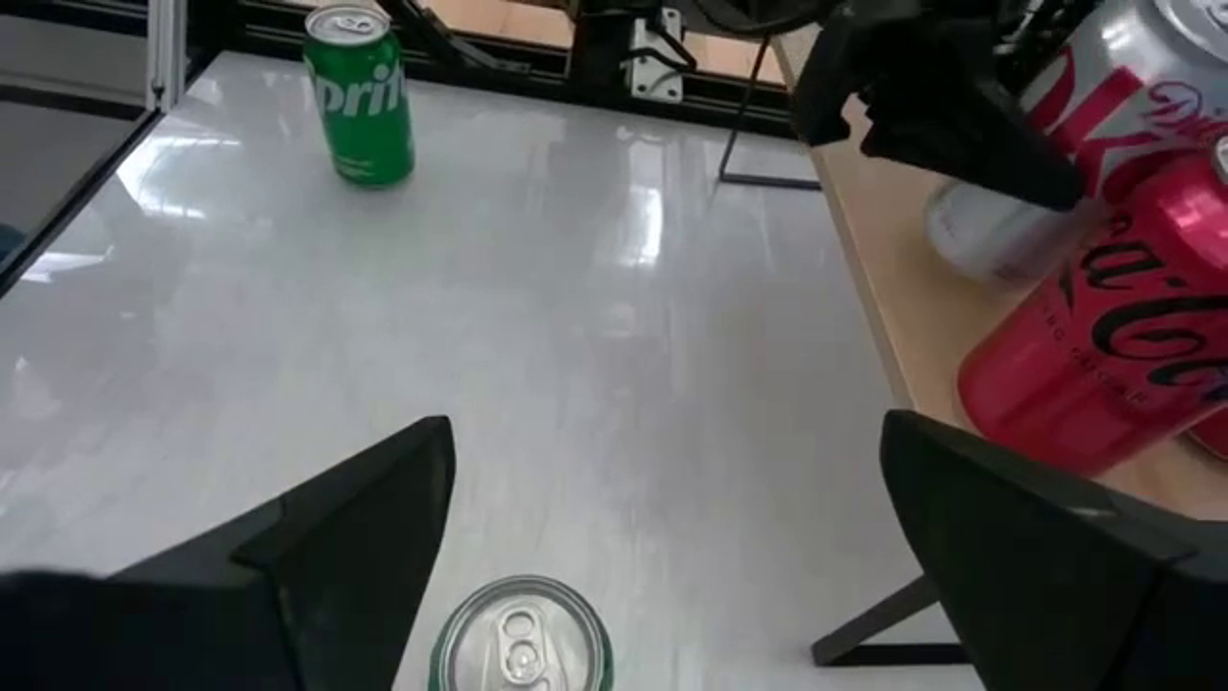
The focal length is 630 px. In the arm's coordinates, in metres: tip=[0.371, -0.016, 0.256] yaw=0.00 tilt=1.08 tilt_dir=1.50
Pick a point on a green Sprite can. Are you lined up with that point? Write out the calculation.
Green Sprite can: at (522, 642)
Where the gripper would land if lowered vertically: (590, 664)
Gap right in the picture ≈ -0.023 m
Gap up in the picture ≈ 0.005 m
Picture right, in the arm's axes = (cos(yaw), sin(yaw)) = (cos(0.00), sin(0.00)) = (1.000, 0.000)
Picture up, in the arm's axes = (-sin(yaw), cos(yaw)) = (0.000, 1.000)
Move = gap right · picture right + gap up · picture up = -0.023 · (1.000, 0.000) + 0.005 · (0.000, 1.000) = (-0.023, 0.005) m
Goal = tip + move = (0.371, -0.016) + (-0.023, 0.005) = (0.348, -0.011) m
Length of the move = √((-0.023)² + 0.005²) = 0.024 m
Lined up (within 0.02 m)? 0.024 ≥ 0.02, so no
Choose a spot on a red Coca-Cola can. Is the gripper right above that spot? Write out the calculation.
Red Coca-Cola can: at (1094, 375)
Where the gripper would land if lowered vertically: (590, 664)
Gap right in the picture ≈ 0.156 m
Gap up in the picture ≈ 0.069 m
Picture right, in the arm's axes = (cos(yaw), sin(yaw)) = (cos(0.00), sin(0.00)) = (1.000, 0.000)
Picture up, in the arm's axes = (-sin(yaw), cos(yaw)) = (0.000, 1.000)
Move = gap right · picture right + gap up · picture up = 0.156 · (1.000, 0.000) + 0.069 · (0.000, 1.000) = (0.156, 0.069) m
Goal = tip + move = (0.371, -0.016) + (0.156, 0.069) = (0.527, 0.053) m
Length of the move = √(0.156² + 0.069²) = 0.171 m
Lined up (within 0.02 m)? 0.171 ≥ 0.02, so no
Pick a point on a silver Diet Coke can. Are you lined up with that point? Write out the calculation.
Silver Diet Coke can: at (1127, 96)
Where the gripper would land if lowered vertically: (590, 664)
Gap right in the picture ≈ 0.163 m
Gap up in the picture ≈ 0.144 m
Picture right, in the arm's axes = (cos(yaw), sin(yaw)) = (cos(0.00), sin(0.00)) = (1.000, 0.000)
Picture up, in the arm's axes = (-sin(yaw), cos(yaw)) = (0.000, 1.000)
Move = gap right · picture right + gap up · picture up = 0.163 · (1.000, 0.000) + 0.144 · (0.000, 1.000) = (0.163, 0.144) m
Goal = tip + move = (0.371, -0.016) + (0.163, 0.144) = (0.534, 0.128) m
Length of the move = √(0.163² + 0.144²) = 0.217 m
Lined up (within 0.02 m)? 0.217 ≥ 0.02, so no
